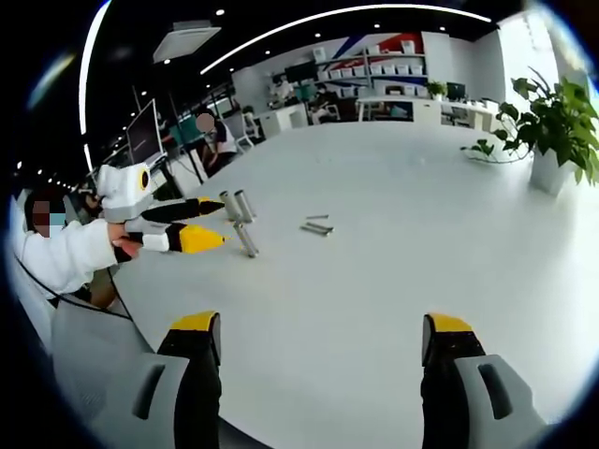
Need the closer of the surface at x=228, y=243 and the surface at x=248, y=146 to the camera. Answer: the surface at x=228, y=243
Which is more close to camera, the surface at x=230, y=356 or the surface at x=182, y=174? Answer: the surface at x=230, y=356
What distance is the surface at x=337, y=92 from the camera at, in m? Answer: 4.339 m
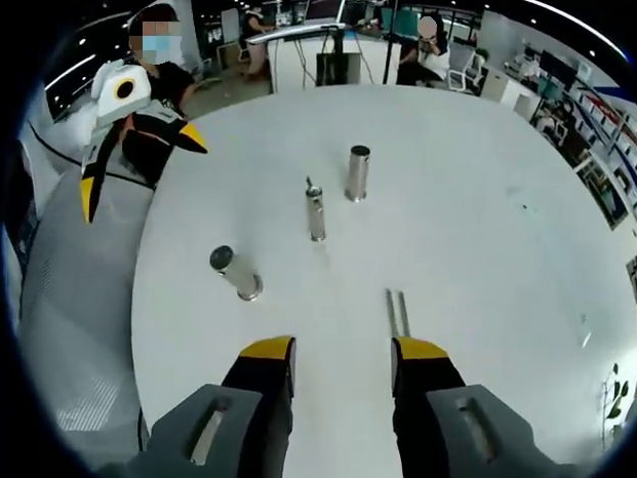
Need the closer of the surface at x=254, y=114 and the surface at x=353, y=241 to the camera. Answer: the surface at x=353, y=241
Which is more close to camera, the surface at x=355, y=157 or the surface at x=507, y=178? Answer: the surface at x=355, y=157
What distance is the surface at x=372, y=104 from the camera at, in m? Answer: 0.396 m
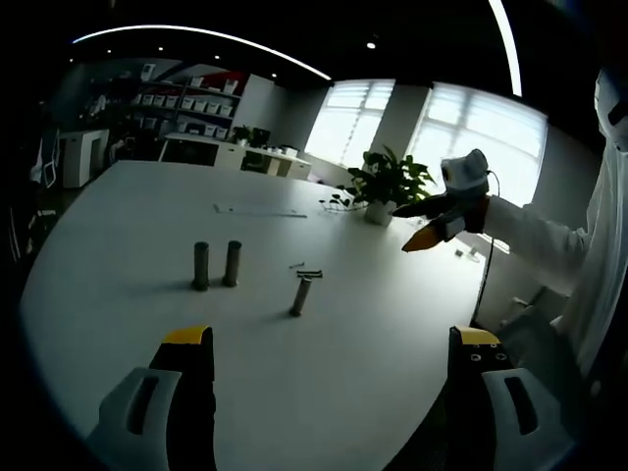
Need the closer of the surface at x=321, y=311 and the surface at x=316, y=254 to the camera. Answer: the surface at x=321, y=311
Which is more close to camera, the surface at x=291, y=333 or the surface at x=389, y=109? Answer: the surface at x=291, y=333
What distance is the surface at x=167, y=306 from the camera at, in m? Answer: 0.187 m
